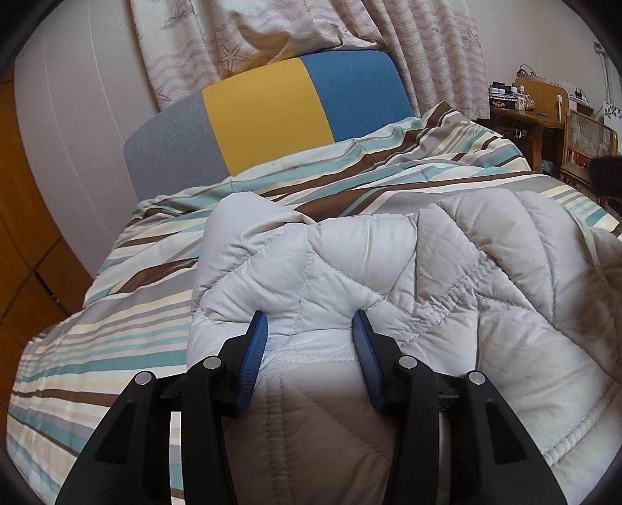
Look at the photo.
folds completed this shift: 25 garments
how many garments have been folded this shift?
25 garments
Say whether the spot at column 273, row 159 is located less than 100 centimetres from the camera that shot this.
yes
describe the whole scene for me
A two-finger gripper with blue pads is at a pale, puffy quilted item on a bed with a striped cover. Behind it is a headboard or cushion in grey, yellow and blue, with patterned curtains above. A wooden desk with small items on it and a chair are at the far right.
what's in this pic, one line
A gripper with blue fingertip pads at a pale quilted item on a striped bed.
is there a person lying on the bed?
No, nobody's on it.
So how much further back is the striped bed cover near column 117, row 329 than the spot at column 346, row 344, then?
13.8 centimetres
